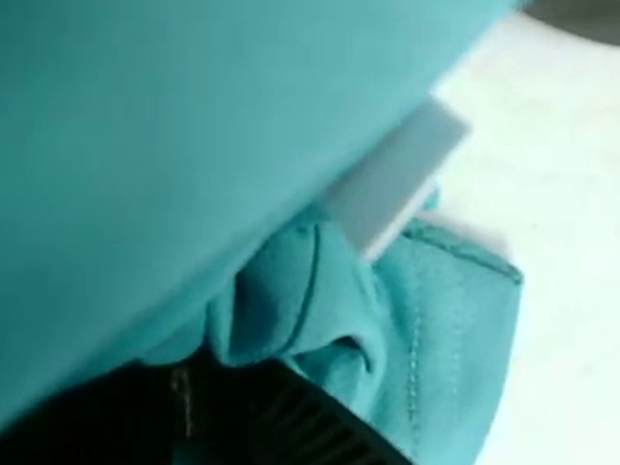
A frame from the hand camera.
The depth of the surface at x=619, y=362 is eleven centimetres.
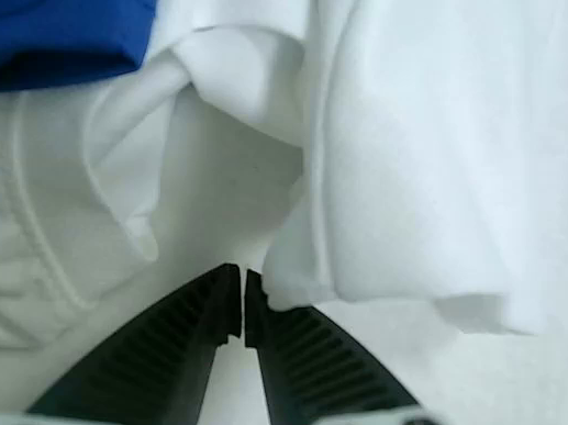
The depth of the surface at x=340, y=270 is ten centimetres.
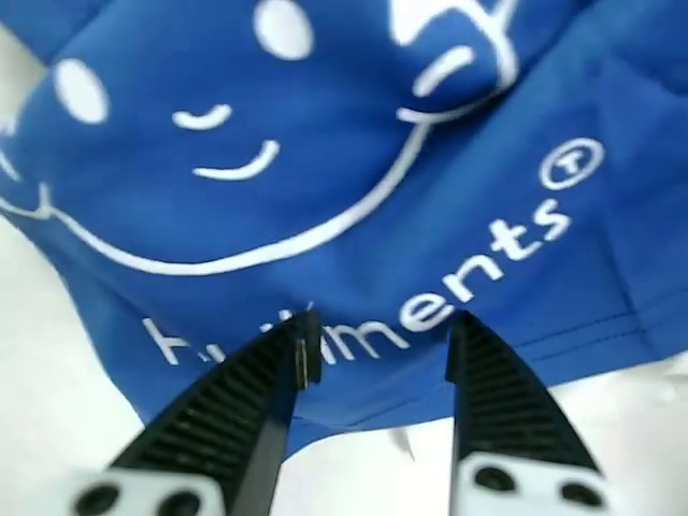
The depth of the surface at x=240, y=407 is nine centimetres.
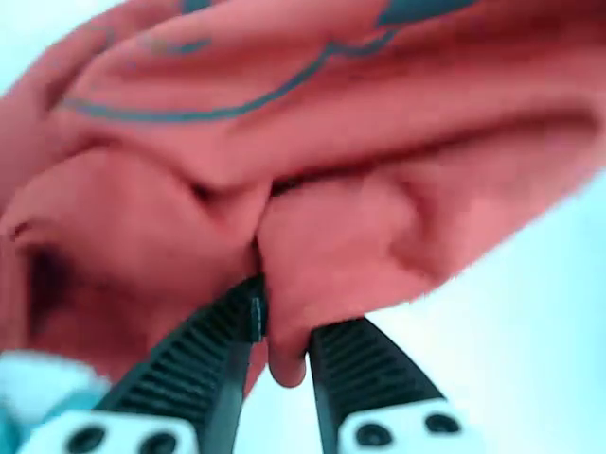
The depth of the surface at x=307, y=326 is eleven centimetres.
